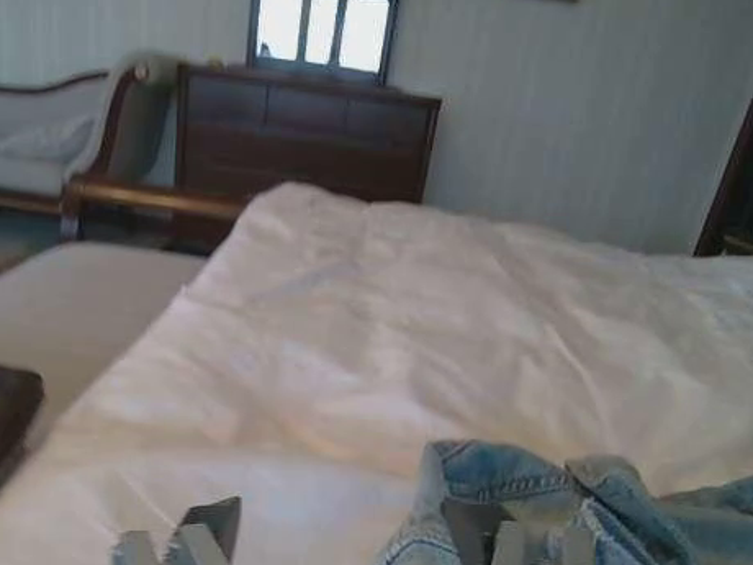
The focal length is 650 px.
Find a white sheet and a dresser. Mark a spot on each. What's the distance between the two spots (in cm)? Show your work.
White sheet: at (349, 334), depth ≈ 68.5 cm
Dresser: at (254, 130), depth ≈ 292.0 cm
Gap across the image ≈ 108.0 cm
Depth gap = 292.0 − 68.5 = 223.5 cm
Total distance = √(gap across the image² + depth gap²) = √(108.0² + 223.5²) = 248.2 cm
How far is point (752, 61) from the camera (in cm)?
317.3
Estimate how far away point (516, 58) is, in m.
3.21
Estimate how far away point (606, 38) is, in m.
3.16
